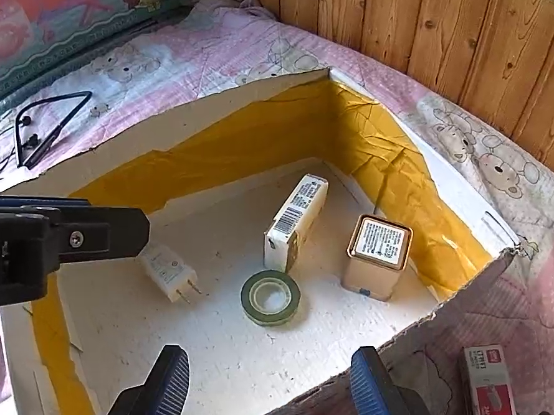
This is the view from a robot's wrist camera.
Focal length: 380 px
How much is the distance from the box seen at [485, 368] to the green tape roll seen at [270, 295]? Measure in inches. About 7.5 in.
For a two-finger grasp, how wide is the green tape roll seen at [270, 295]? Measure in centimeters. About 4.8 cm, judging by the image.
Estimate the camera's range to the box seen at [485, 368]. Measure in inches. It's about 10.4 in away.
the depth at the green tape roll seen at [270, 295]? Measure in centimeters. Its depth is about 31.8 cm.
